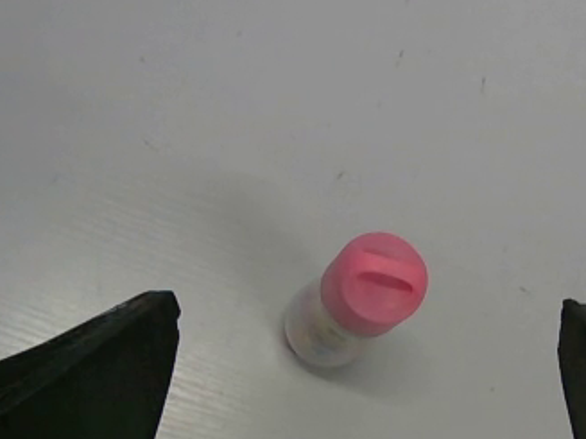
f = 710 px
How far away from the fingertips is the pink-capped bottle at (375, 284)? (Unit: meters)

0.145 meters

